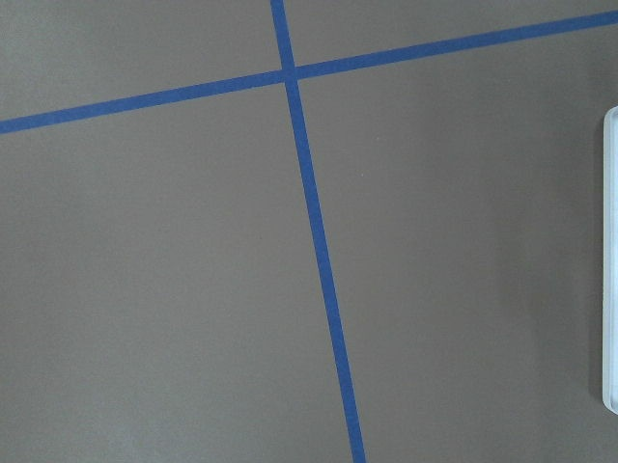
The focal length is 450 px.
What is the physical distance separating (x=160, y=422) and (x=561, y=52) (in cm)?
43.6

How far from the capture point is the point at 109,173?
354 mm

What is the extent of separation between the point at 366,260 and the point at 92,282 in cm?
22.0

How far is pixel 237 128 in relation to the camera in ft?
1.156

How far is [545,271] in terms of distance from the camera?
361 mm

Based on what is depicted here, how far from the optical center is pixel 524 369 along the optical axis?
0.366 metres

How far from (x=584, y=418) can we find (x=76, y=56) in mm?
501

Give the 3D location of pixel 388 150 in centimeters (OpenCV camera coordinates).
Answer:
(6.2, -6.6, 35.5)

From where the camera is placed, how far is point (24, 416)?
0.365 meters

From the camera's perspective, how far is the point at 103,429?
36.6 cm

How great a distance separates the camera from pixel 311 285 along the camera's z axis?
1.182ft

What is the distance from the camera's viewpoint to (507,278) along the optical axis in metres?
0.361

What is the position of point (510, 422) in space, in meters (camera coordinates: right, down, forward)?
(0.165, 0.156, 0.369)

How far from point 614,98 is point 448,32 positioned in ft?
0.467

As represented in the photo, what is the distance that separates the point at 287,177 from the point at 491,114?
0.169 m

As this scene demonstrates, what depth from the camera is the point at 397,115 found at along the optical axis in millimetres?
353

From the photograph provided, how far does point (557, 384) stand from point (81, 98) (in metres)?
0.445

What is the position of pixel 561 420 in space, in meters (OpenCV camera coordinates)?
(0.208, 0.154, 0.369)
